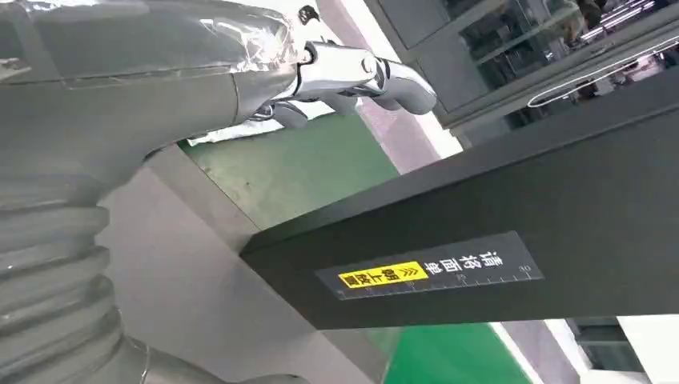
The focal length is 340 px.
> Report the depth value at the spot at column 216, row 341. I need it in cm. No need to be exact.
37 cm
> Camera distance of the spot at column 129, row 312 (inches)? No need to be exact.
12 in
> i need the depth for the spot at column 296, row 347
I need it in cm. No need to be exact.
43 cm
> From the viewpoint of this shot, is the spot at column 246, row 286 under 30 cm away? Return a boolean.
false
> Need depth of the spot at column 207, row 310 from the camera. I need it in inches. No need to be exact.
15 in
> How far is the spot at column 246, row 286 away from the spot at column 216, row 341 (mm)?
68 mm
